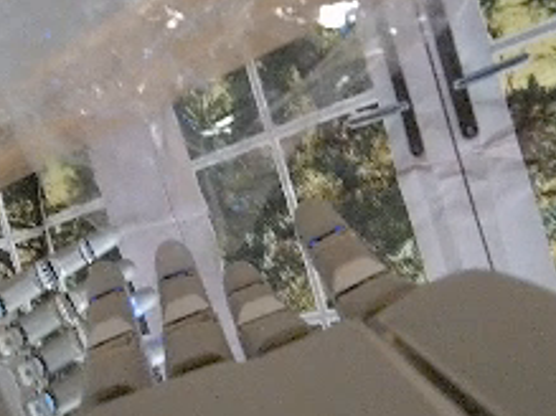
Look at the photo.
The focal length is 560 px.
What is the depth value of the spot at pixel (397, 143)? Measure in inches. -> 24.1in.
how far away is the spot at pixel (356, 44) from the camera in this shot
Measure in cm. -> 61.0cm.
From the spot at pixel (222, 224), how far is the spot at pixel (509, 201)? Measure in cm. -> 29.5cm.
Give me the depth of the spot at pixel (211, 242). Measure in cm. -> 71.6cm.
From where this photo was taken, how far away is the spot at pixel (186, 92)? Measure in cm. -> 66.5cm.
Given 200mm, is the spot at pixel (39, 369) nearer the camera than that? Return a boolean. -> False
